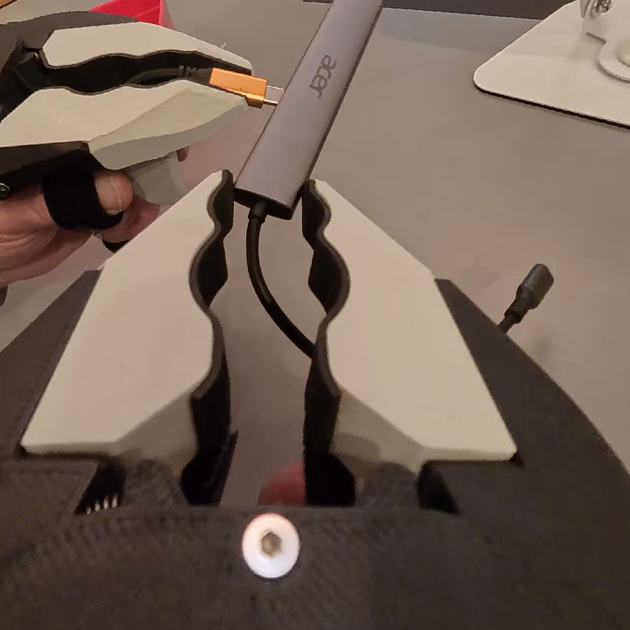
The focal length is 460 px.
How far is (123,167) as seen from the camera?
6.14 inches

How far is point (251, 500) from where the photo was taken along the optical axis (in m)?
0.23

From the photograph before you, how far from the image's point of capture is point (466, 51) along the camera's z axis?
1.347 feet

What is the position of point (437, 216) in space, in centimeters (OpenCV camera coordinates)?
(7.7, -6.5, 30.1)

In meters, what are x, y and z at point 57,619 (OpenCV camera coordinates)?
(-0.025, 0.028, 0.048)

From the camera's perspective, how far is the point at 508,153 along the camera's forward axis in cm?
31.9

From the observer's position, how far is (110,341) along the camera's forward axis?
7.8 centimetres

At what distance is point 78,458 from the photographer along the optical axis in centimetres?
6.4

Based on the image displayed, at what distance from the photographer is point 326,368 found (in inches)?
3.06

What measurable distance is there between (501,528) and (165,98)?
146 millimetres

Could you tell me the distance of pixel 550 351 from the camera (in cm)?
23.7

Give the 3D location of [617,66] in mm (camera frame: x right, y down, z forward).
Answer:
(218, -181, 331)

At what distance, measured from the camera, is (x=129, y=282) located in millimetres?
88
